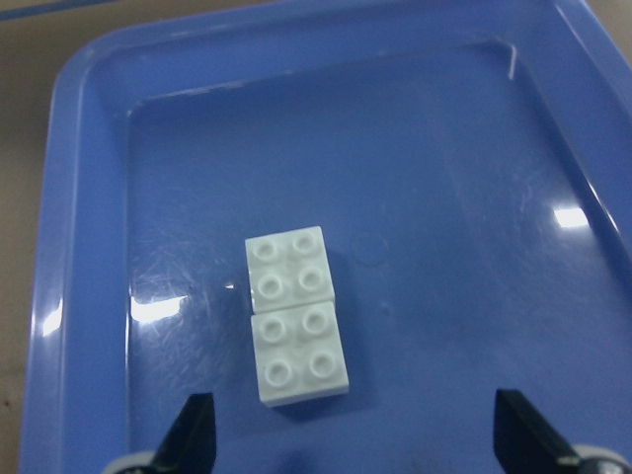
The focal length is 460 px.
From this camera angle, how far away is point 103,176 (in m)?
0.219

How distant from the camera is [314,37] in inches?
9.72

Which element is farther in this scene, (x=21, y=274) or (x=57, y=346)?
(x=21, y=274)

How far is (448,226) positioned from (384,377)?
7.5 centimetres

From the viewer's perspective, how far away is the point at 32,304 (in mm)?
172

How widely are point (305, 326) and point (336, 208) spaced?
0.220 feet

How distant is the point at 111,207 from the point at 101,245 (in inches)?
0.93

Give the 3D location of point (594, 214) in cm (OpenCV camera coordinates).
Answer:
(12.6, -1.0, 20.8)

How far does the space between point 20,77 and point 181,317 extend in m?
0.189

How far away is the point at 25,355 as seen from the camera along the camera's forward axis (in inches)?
7.68

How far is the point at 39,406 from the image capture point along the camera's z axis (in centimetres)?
15.5

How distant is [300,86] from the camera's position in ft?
0.833

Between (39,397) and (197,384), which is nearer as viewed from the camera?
(39,397)

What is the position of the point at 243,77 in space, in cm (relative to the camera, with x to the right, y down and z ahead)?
(-4.2, -8.9, 25.6)

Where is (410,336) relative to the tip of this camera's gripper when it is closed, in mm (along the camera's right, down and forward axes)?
(26, -17, 29)

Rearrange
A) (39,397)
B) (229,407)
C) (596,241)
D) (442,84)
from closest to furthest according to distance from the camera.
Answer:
(39,397)
(229,407)
(596,241)
(442,84)

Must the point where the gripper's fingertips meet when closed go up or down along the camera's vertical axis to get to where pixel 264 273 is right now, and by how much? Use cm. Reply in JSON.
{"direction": "up", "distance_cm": 4.3}

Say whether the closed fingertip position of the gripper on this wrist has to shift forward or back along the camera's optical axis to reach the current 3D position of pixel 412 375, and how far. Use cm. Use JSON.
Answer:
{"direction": "forward", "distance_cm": 2.2}

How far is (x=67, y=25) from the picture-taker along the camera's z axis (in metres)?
0.290

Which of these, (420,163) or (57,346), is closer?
(57,346)

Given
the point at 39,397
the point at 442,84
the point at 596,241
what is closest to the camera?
the point at 39,397

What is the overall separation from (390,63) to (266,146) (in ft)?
0.286

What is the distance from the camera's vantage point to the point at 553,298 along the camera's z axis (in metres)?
0.192

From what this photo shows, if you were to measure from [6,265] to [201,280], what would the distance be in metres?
0.095

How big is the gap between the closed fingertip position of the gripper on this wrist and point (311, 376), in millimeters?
17

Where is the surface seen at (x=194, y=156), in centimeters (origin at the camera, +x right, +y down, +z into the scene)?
(-6.4, -4.1, 23.6)

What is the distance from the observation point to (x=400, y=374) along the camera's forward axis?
183 millimetres
